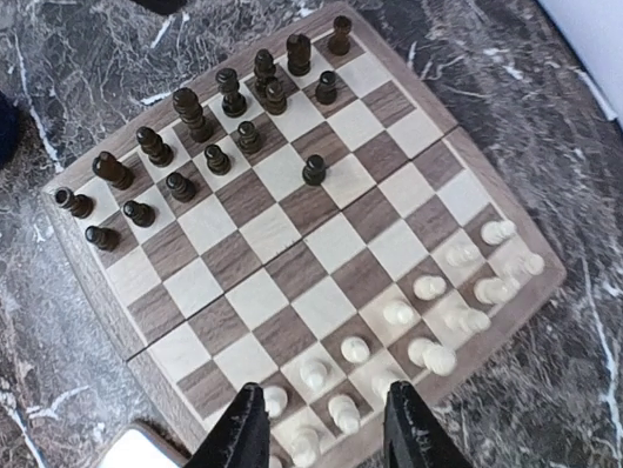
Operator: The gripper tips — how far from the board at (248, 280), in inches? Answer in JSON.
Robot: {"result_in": 6.4}
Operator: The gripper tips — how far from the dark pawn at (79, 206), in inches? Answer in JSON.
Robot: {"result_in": 8.8}
